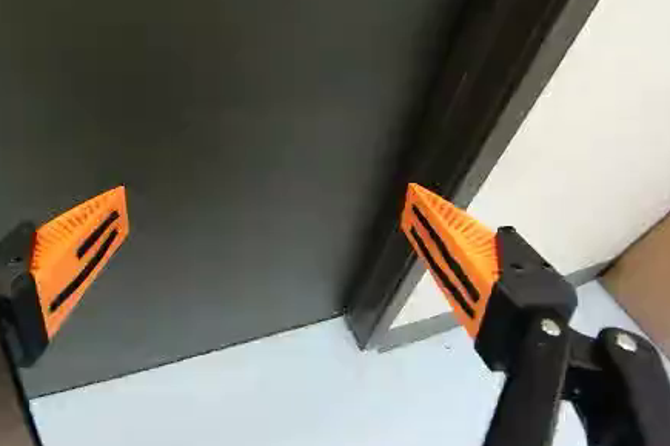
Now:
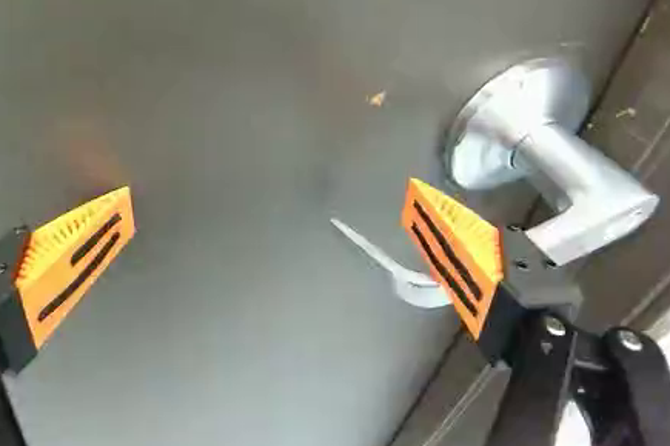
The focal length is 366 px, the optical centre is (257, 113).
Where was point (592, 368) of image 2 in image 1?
on the gripper
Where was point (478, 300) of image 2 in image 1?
on the gripper
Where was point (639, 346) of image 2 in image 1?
on the gripper
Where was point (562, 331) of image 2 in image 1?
on the gripper
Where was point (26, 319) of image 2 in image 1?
on the gripper
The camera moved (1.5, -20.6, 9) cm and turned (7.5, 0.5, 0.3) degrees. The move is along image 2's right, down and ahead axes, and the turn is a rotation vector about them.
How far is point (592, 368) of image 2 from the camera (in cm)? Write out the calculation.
Match in image 1: it moves with the camera, so can't triangulate
Estimated depth ≈ 9.7 cm
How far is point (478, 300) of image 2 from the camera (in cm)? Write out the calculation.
Match in image 1: it moves with the camera, so can't triangulate
Estimated depth ≈ 12.1 cm
